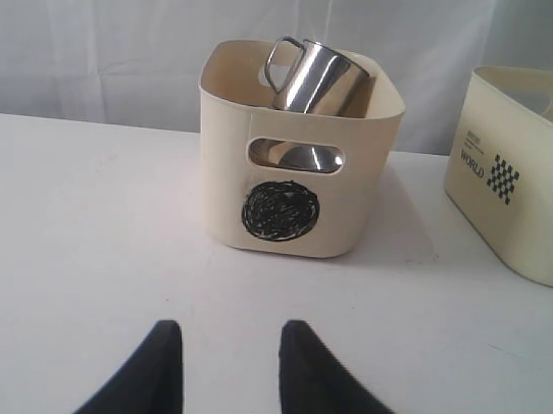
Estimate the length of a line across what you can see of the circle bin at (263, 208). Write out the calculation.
Real size ≈ 15.7 cm
Opposite edges: (201, 139), (385, 161)
Size in the image = sqrt((385 - 201)^2 + (161 - 139)^2) = 185 px
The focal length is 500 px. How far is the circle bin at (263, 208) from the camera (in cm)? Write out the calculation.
Depth = focal length * real size / size in the image = 500 * 15.7 / 185 = 42.4 cm
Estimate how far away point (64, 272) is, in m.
0.427
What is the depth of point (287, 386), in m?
0.109
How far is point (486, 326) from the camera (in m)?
0.414
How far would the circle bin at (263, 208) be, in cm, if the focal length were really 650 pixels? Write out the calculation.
Depth = focal length * real size / size in the image = 650 * 15.7 / 185 = 55.2 cm
